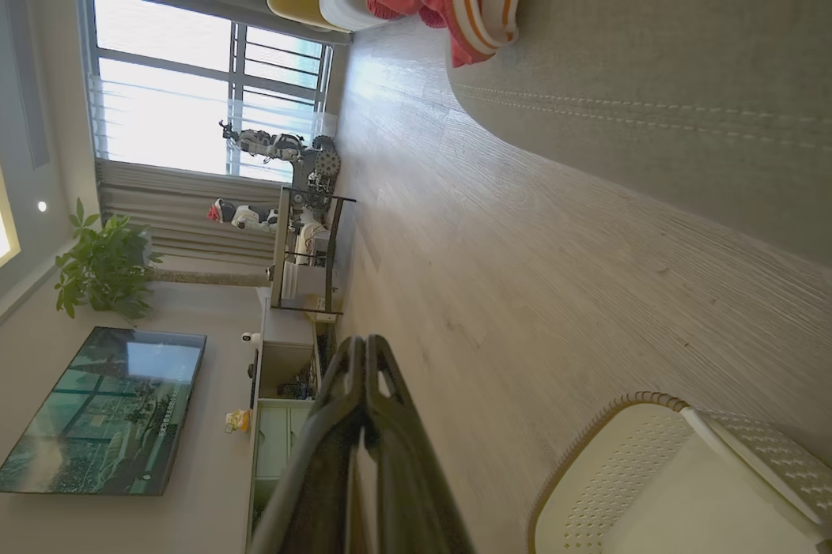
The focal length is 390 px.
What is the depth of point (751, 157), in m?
0.178
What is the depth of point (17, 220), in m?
3.112
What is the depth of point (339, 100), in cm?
351.4
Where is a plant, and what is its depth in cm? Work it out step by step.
Pixel: (107, 273)
Endpoints: (57, 257), (144, 263)
Apparent size = √((144 − 57)² + (263 − 257)²) = 87 px
Actual size ≈ 70.2 cm
Depth = focal length × actual size / apparent size = 390 × 70.2 / 87 = 314.7 cm
